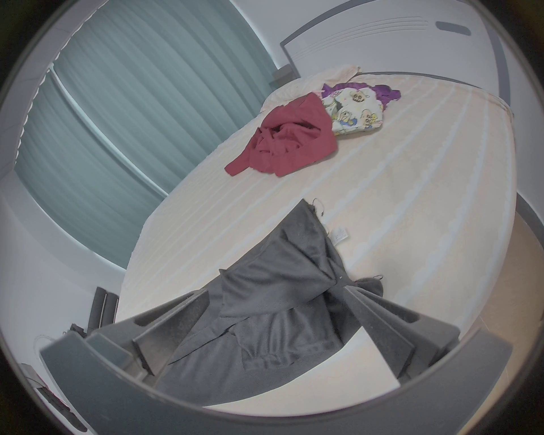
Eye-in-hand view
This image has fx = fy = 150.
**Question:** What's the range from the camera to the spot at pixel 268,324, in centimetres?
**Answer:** 15.6

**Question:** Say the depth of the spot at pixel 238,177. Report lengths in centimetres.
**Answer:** 48.5

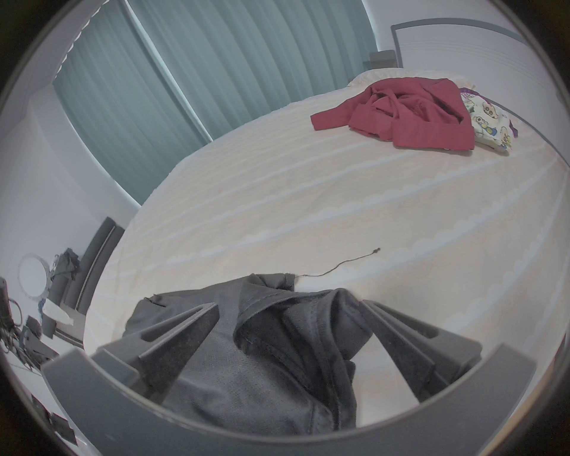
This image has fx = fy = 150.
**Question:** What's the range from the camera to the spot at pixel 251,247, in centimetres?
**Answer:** 19.6

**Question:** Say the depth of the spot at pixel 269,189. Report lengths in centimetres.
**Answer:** 26.4

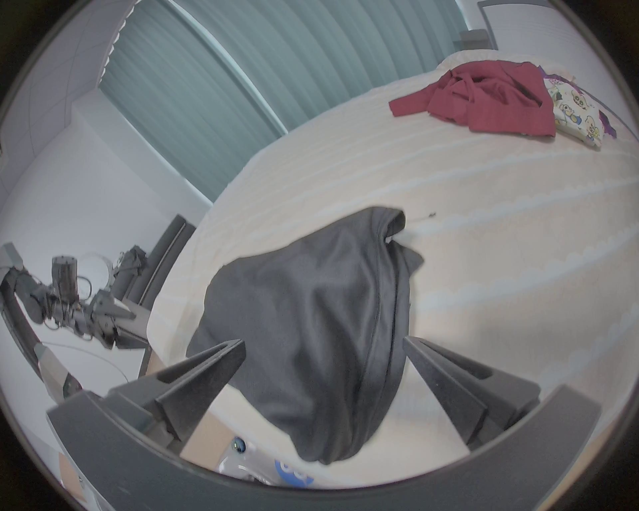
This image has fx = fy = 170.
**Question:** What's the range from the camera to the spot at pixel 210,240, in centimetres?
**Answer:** 52.7

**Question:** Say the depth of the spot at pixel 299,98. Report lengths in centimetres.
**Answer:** 111.1

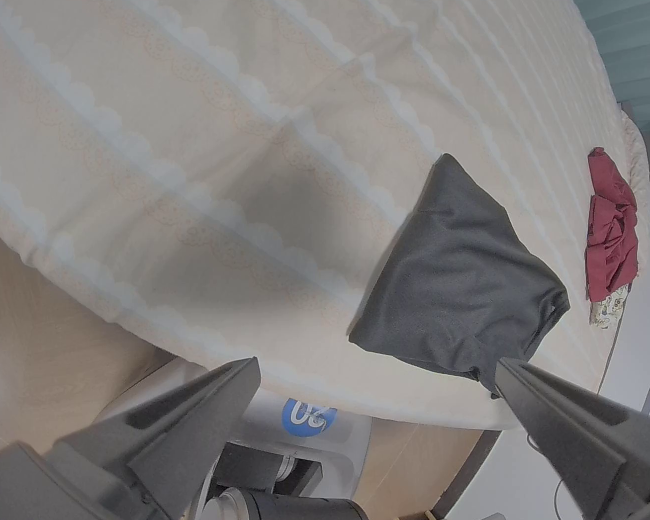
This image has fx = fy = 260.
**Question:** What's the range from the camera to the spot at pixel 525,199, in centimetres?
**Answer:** 27.4

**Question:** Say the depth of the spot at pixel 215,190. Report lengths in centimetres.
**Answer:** 15.1

